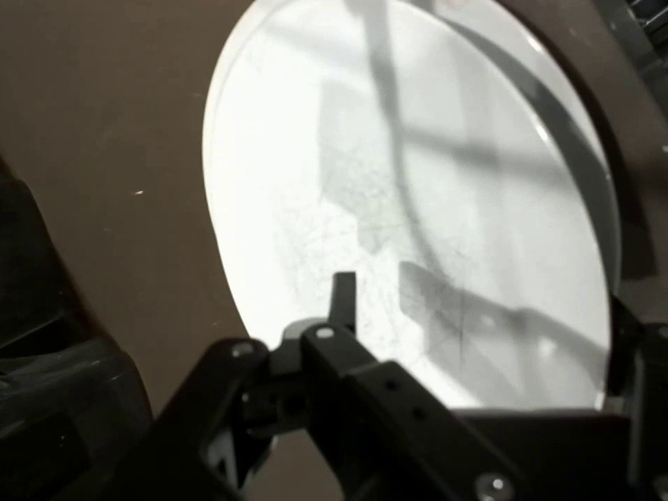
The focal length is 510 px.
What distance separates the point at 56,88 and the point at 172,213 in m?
0.14

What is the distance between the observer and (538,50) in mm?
150

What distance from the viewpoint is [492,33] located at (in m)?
0.15

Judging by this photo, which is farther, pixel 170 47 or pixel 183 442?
pixel 170 47

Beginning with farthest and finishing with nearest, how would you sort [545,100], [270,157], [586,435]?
[270,157], [545,100], [586,435]

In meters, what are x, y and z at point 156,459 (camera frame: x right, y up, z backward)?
(-0.029, -0.034, -0.085)

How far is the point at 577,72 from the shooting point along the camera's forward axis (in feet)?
0.51

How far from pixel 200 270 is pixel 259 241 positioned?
11.0cm

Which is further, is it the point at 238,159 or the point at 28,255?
the point at 28,255

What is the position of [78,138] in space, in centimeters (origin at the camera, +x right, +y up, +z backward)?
(-18.5, 8.1, -38.7)

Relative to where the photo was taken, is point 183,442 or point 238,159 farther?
point 238,159

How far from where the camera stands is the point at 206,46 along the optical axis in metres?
0.26

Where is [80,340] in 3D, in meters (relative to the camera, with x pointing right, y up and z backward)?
(-0.249, -0.089, -0.524)

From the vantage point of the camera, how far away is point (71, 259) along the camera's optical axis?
18.75 inches

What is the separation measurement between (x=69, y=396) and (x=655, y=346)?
17.74 inches

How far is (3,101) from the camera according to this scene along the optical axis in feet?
1.48

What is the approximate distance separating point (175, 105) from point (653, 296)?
0.840ft

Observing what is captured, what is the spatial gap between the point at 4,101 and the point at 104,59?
182mm

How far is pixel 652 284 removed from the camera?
0.16 metres

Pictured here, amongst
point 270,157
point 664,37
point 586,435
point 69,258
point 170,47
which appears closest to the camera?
point 586,435

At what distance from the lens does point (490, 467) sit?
0.232 feet

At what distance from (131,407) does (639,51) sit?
46.4cm

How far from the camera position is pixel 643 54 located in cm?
15.0
